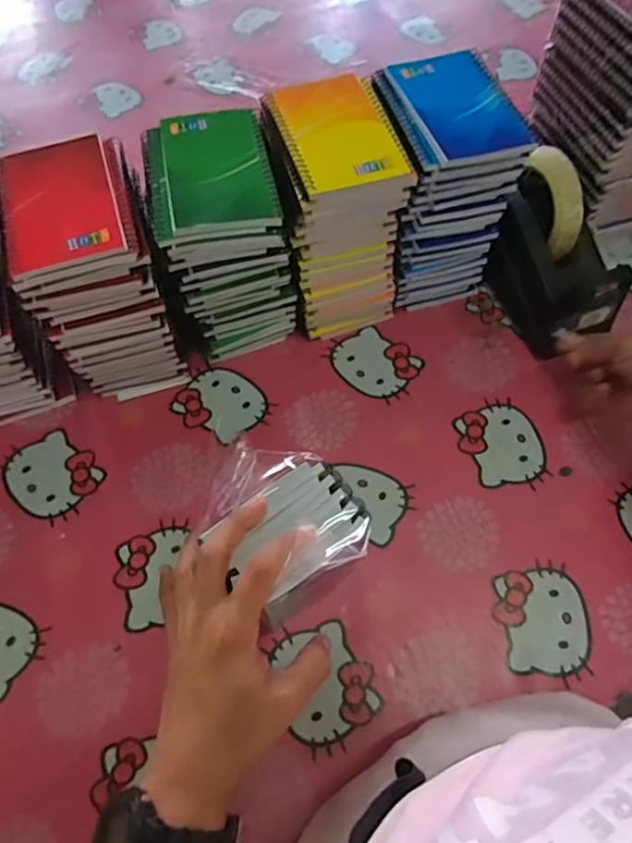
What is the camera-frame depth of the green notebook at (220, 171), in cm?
43.7
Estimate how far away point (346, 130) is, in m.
0.440
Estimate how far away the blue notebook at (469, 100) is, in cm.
46.2
